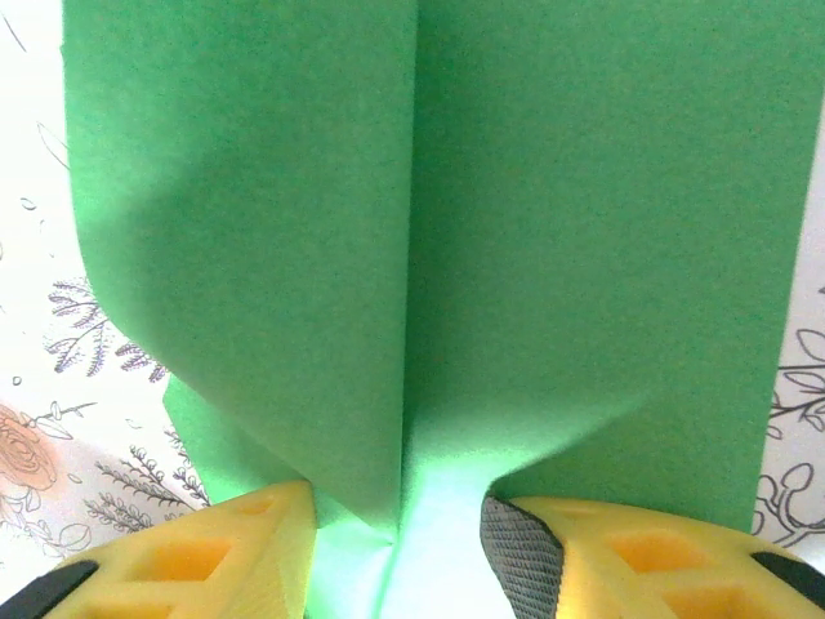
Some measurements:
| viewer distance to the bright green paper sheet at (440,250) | 71 millimetres |
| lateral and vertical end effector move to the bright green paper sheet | right 2 millimetres / up 49 millimetres |
